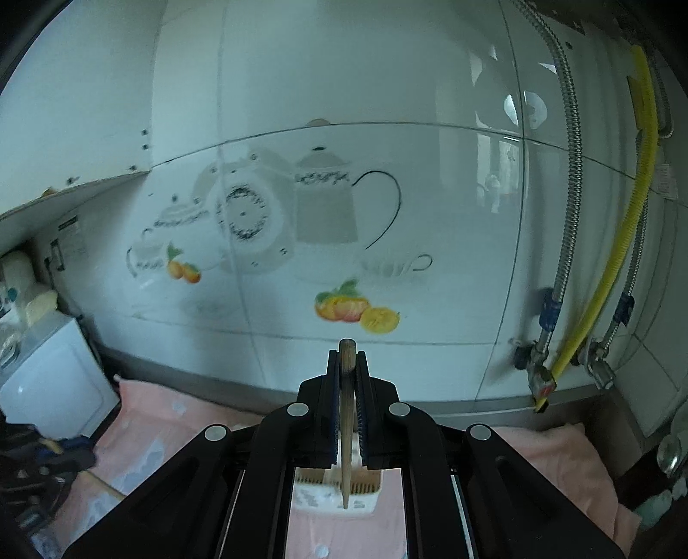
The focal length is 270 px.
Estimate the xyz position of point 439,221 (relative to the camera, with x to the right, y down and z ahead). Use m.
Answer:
(0.098, -0.072, 0.250)

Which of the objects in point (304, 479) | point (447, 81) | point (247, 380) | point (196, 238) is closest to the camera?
point (447, 81)

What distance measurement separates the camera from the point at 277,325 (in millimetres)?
339

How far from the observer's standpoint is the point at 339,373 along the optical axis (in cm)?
10.5

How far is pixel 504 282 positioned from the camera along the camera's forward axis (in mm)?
265

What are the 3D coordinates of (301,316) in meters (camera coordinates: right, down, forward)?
(-0.052, 0.030, 0.327)

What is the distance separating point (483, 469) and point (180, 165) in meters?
0.38

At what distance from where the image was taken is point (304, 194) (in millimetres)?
260

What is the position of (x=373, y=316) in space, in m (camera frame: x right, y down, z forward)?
(0.036, 0.028, 0.311)

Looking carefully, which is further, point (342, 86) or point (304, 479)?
point (304, 479)

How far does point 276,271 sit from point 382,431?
0.26 metres

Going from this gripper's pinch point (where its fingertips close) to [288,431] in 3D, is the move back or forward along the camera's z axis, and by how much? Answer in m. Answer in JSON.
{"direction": "back", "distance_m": 0.060}

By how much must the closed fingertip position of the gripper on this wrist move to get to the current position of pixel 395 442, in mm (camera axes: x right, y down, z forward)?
(15, 9, -59)

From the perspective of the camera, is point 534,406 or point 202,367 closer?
point 534,406

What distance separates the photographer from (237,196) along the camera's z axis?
0.27 metres

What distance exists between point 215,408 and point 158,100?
0.50m

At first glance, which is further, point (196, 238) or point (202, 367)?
point (202, 367)

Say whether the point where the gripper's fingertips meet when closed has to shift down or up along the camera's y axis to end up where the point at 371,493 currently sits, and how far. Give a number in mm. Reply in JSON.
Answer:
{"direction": "down", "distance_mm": 199}

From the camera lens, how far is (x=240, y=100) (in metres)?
0.22

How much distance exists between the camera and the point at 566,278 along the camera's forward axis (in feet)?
0.69

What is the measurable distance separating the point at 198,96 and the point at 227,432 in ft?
1.14

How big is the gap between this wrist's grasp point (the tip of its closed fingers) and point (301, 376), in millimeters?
268

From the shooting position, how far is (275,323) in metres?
0.34

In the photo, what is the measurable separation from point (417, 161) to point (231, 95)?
220mm

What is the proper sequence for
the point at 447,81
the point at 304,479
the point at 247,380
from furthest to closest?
the point at 247,380 > the point at 304,479 > the point at 447,81

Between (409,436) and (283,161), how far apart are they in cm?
26.6

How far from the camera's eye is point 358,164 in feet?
0.78
